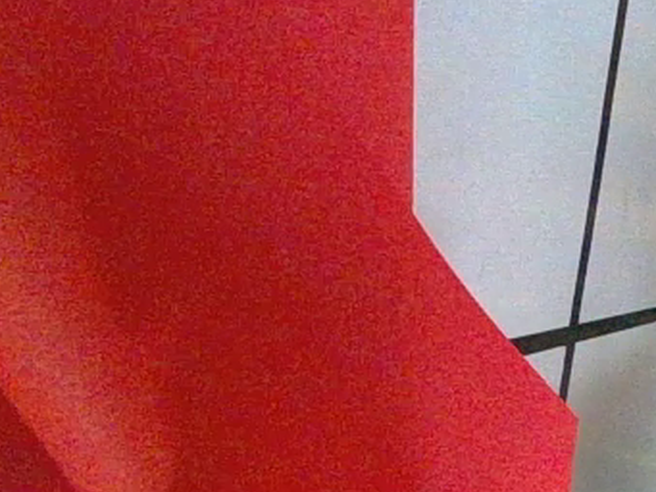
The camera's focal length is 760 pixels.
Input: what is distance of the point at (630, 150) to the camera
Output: 0.157 metres from the camera.
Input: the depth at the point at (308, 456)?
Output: 0.082 metres.
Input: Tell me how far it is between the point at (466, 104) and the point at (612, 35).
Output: Around 0.048 metres.
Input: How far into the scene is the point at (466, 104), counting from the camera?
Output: It's roughly 0.114 metres from the lens.
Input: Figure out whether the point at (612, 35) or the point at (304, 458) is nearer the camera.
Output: Closer: the point at (304, 458)
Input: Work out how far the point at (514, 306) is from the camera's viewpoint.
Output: 0.134 metres from the camera.
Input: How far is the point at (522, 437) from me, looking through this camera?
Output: It's 0.096 metres away.
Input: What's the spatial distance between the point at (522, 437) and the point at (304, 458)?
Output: Best guess: 0.031 metres.
